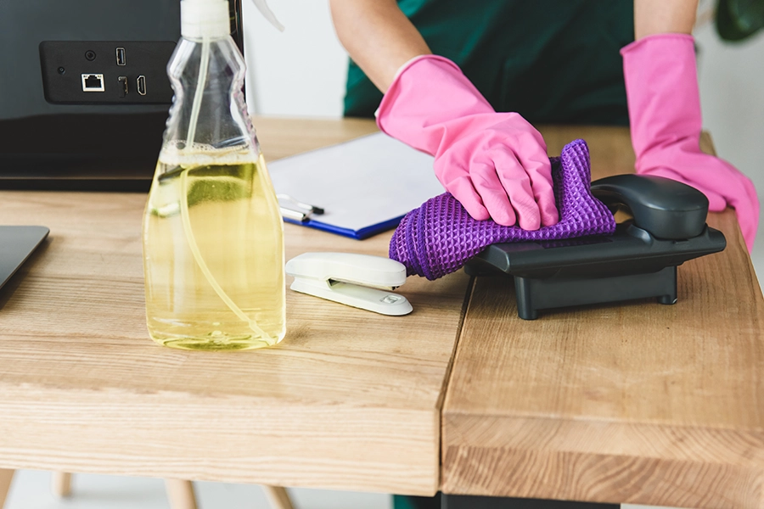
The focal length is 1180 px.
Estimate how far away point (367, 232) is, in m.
1.137
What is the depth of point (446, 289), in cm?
102.1
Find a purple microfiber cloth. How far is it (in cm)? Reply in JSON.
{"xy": [468, 237], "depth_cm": 97.0}
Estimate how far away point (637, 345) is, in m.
0.913
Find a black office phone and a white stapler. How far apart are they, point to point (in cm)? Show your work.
Black office phone: pixel (613, 254), depth ≈ 94.4 cm
White stapler: pixel (351, 280), depth ≈ 96.8 cm
Offset across the image ≈ 21.2 cm
Depth offset = 96.8 − 94.4 = 2.4 cm
Straight-line distance = √(offset across the image² + depth offset²) = √(21.2² + 2.4²) = 21.3 cm
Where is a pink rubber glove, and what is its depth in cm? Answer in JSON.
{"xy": [680, 125], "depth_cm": 132.9}
